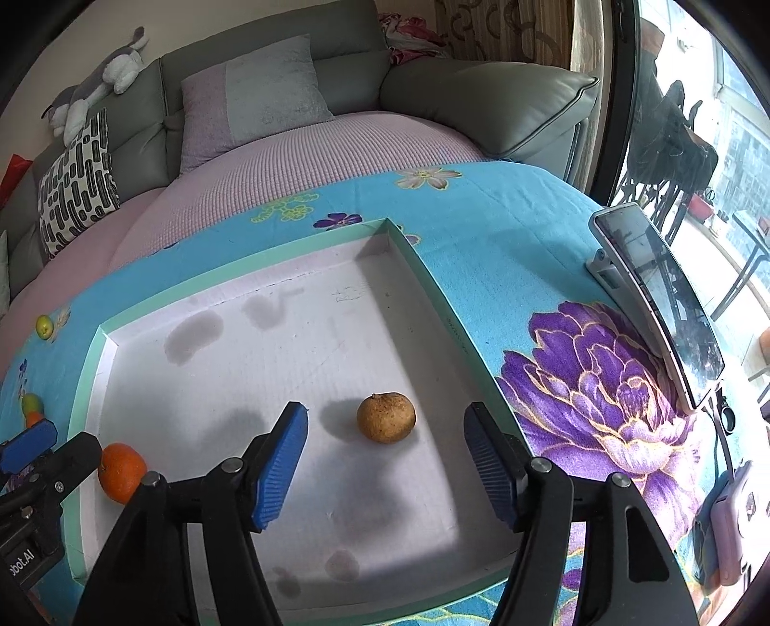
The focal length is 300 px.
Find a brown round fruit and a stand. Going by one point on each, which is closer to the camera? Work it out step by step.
Brown round fruit: pixel (386, 417), depth ≈ 12.8 cm
Stand: pixel (614, 278), depth ≈ 19.2 cm
Comparison: 12.8 < 19.2
Answer: brown round fruit
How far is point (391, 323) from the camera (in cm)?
18.8
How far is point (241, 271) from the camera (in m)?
0.209
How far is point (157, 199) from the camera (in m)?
0.474
